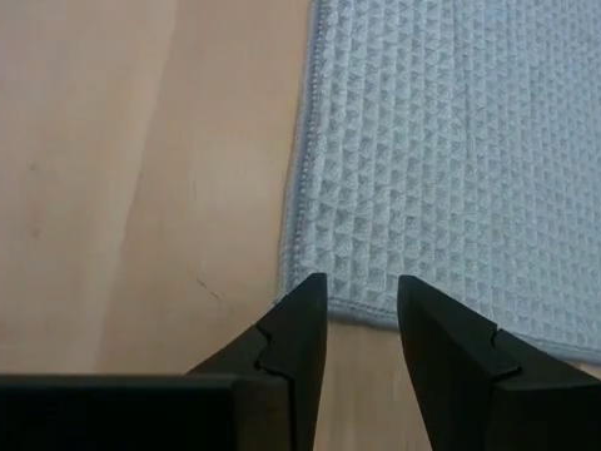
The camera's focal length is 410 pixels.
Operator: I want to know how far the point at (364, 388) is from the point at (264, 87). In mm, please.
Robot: 110 mm.
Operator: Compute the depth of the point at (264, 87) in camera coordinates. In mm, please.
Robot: 148 mm.
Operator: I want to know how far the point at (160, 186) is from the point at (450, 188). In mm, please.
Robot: 110 mm.
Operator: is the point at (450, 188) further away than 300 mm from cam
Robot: No.
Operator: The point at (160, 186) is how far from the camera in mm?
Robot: 127 mm.
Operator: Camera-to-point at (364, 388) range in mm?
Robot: 130 mm.
